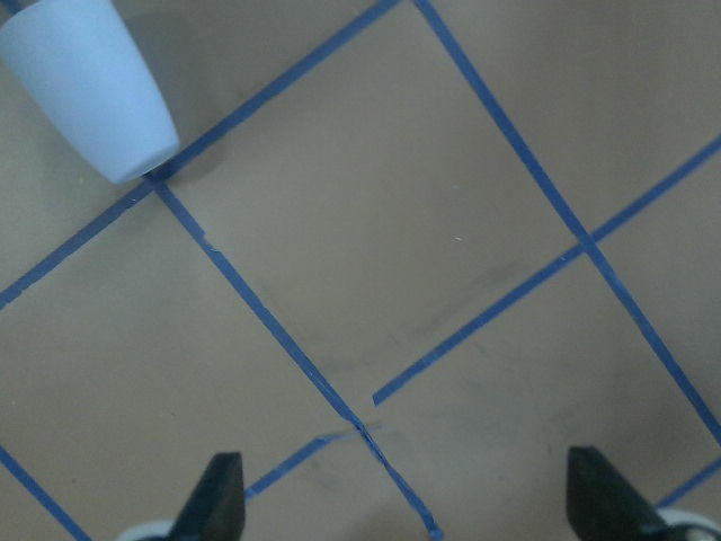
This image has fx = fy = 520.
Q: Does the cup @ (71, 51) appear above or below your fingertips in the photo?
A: The cup @ (71, 51) appears above the fingertips in the photo.
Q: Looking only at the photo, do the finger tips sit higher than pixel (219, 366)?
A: No.
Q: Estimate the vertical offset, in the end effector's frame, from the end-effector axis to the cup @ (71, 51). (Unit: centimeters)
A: Go 17.5 centimeters up.
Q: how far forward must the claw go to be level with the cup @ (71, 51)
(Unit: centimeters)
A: 17.2 centimeters from the fingertips.
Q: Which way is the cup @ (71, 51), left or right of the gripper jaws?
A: Going by the photo, left.
